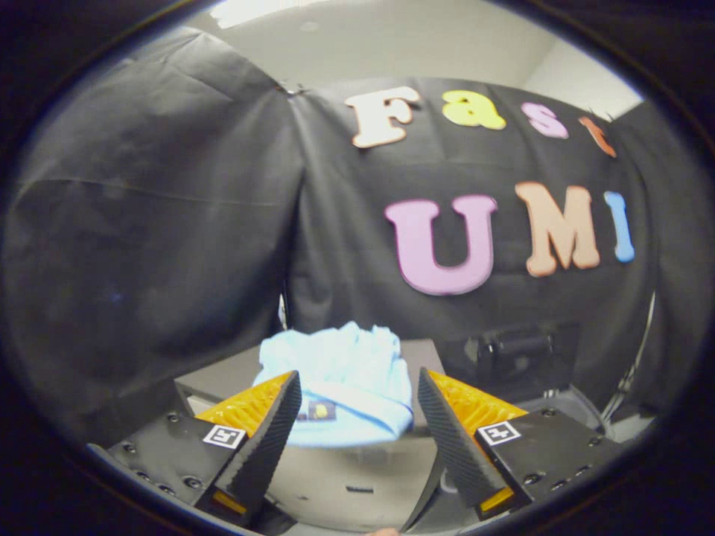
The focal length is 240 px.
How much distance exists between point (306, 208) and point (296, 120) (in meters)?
0.444

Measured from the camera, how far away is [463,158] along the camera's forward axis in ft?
2.069

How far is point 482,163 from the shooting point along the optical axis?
61.4cm

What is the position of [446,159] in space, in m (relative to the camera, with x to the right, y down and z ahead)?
(0.269, -0.385, 0.645)

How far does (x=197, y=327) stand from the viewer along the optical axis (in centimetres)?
39.9

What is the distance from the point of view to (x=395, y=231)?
2.283 ft

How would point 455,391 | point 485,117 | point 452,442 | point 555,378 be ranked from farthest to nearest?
point 485,117 > point 555,378 > point 455,391 > point 452,442

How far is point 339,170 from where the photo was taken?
732 mm

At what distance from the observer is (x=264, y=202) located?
59.8cm

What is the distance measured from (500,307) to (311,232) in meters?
0.608

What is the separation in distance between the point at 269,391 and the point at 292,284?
609 millimetres

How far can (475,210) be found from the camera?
62.0cm

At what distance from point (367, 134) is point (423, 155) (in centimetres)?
21.5

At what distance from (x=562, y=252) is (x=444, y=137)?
0.557 m

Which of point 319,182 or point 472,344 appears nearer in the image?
point 472,344

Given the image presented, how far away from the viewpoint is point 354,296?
0.702 m

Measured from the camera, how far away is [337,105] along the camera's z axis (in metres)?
0.753

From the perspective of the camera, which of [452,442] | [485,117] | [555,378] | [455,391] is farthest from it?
[485,117]

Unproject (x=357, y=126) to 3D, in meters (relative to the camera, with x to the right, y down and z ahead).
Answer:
(-0.005, -0.575, 0.729)

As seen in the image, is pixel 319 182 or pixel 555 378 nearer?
pixel 555 378

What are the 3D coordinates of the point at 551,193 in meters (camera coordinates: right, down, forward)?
(0.602, -0.279, 0.548)

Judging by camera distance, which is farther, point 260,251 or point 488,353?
point 260,251

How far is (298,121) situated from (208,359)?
92.7 cm
